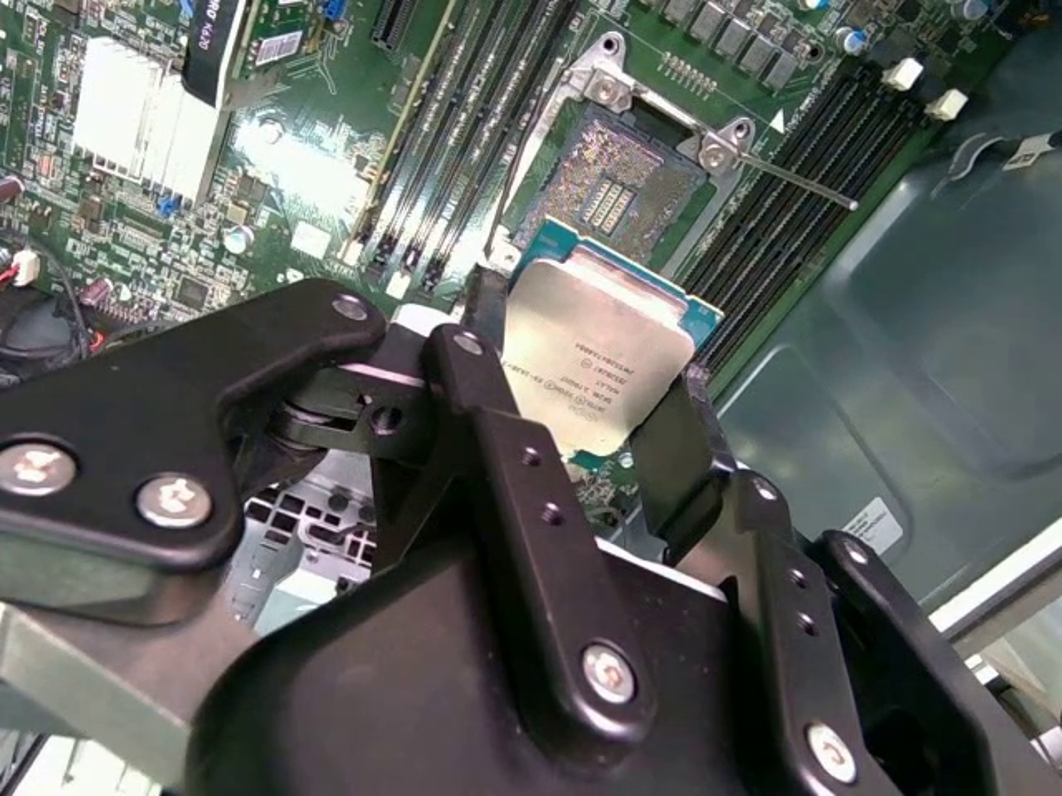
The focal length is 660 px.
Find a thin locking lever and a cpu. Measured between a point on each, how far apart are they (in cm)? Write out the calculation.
Thin locking lever: at (795, 176), depth: about 24.3 cm
Cpu: at (606, 357), depth: about 14.5 cm
Difference in the image plane: about 11.0 cm
Depth difference = 24.3 - 14.5 = 9.8 cm
Straight-line distance = sqrt(difference in the image plane^2 + depth difference^2) = sqrt(11.0^2 + 9.8^2) = 14.7 cm
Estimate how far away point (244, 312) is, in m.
0.090
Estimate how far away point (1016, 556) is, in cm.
14.2
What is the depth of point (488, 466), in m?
0.081
